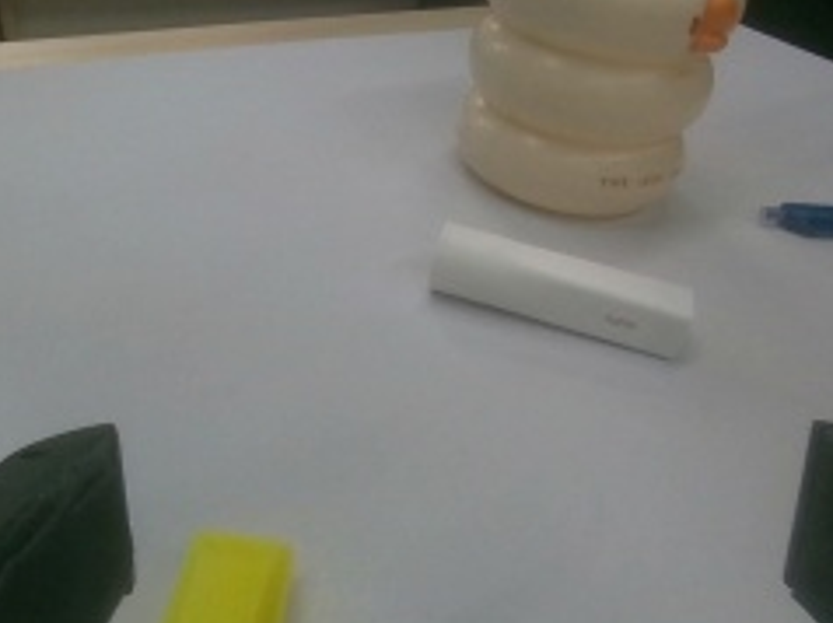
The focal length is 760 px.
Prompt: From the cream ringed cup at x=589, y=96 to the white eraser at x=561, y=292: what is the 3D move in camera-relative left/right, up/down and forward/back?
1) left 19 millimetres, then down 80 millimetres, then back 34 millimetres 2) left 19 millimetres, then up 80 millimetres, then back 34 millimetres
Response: 1) left 19 millimetres, then down 80 millimetres, then back 34 millimetres

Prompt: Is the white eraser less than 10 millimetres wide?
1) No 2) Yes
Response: 1) No

